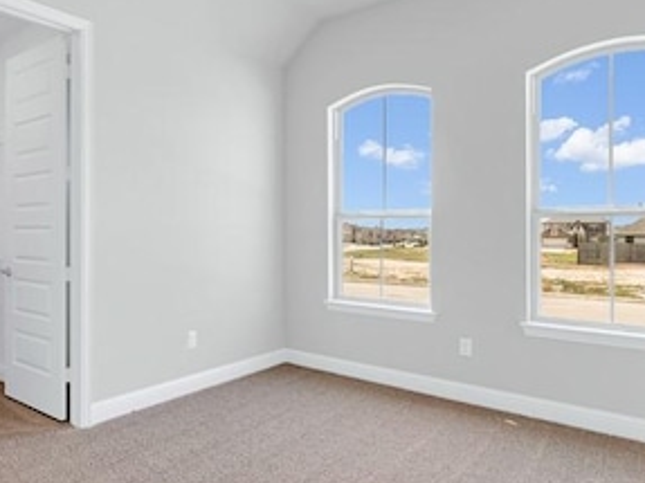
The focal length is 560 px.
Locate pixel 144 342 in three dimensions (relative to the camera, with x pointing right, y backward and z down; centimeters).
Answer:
(-115, -341, 64)

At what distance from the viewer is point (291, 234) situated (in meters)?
4.68

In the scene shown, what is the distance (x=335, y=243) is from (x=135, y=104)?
6.49ft

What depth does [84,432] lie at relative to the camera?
2.95 m

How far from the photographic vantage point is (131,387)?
10.8 ft

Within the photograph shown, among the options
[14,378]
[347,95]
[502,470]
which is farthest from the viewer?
[347,95]

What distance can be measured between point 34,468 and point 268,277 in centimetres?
236

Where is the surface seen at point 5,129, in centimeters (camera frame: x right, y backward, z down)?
(-220, -350, -77)

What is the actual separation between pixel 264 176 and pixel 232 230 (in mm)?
582

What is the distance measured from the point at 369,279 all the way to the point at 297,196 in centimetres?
90

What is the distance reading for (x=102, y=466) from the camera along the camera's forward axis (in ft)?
8.43

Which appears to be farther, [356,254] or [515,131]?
[356,254]

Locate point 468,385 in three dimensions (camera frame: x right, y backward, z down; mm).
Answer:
(908, -3886, 944)

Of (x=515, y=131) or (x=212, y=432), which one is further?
(x=515, y=131)

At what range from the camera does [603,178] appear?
3576 mm

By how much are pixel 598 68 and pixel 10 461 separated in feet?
12.8

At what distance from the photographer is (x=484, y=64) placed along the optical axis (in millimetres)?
3795

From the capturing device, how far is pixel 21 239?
3366 mm

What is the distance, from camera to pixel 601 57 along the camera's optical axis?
3574 mm

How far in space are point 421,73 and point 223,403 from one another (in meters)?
2.64

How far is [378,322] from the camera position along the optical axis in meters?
4.24

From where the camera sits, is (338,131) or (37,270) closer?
(37,270)

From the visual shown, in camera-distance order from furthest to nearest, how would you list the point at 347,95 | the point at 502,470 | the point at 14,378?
the point at 347,95
the point at 14,378
the point at 502,470
